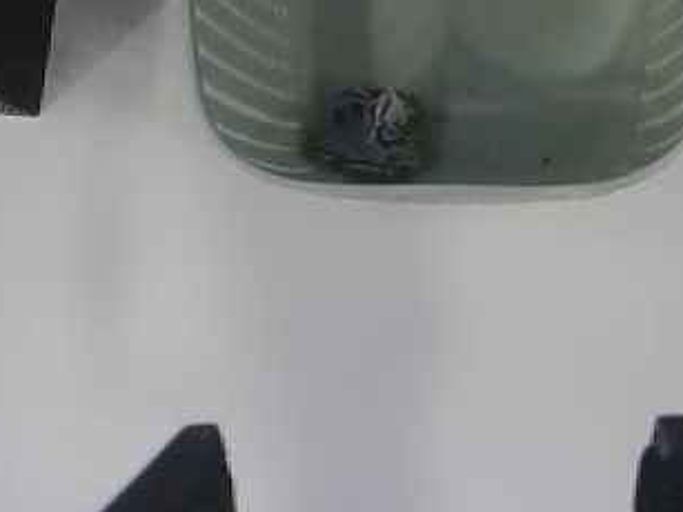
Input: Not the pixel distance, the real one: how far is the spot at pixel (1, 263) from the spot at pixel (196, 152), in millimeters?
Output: 83 mm
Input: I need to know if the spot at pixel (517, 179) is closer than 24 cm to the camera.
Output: No
